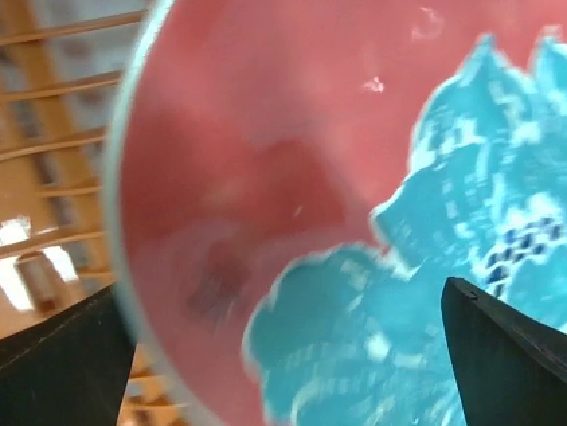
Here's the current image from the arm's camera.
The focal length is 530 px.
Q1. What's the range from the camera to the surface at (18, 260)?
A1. 0.184 m

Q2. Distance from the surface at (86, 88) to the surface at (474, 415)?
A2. 0.147 m

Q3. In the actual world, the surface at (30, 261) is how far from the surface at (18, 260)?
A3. 0.004 m

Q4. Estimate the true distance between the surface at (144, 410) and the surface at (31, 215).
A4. 0.094 m

